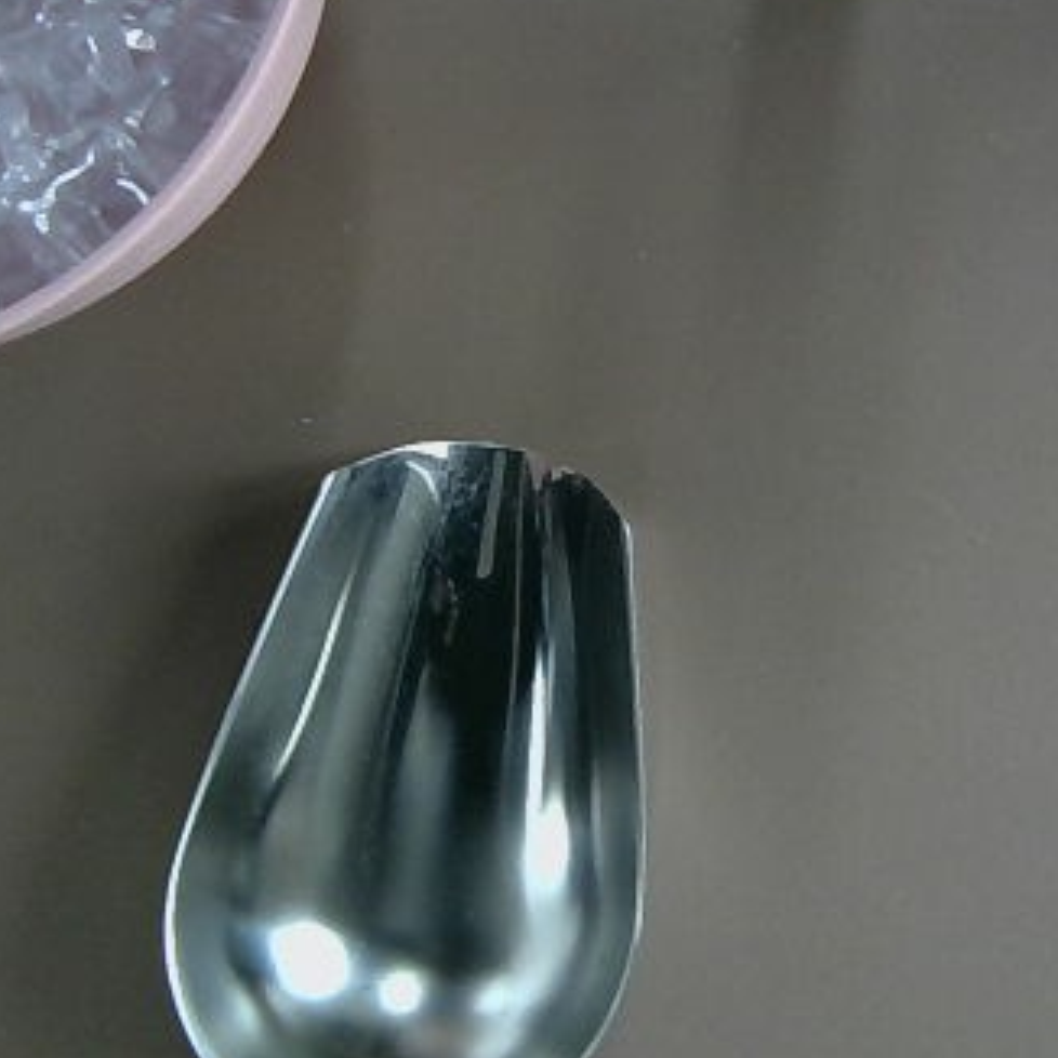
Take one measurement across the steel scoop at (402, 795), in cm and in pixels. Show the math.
Actual size ≈ 9.4 cm
Opposite edges: (196, 795), (640, 795)
Apparent size = 640 - 196 = 444 px
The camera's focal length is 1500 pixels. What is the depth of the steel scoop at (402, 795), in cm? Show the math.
Distance from the camera = focal length * actual size / apparent size = 1500 * 9.4 / 444 = 31.8 cm
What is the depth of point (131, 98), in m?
0.308
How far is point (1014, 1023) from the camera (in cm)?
35.0
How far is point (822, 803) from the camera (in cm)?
35.3
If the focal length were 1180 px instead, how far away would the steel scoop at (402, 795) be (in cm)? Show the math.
Distance from the camera = focal length * actual size / apparent size = 1180 * 9.4 / 444 = 25.0 cm
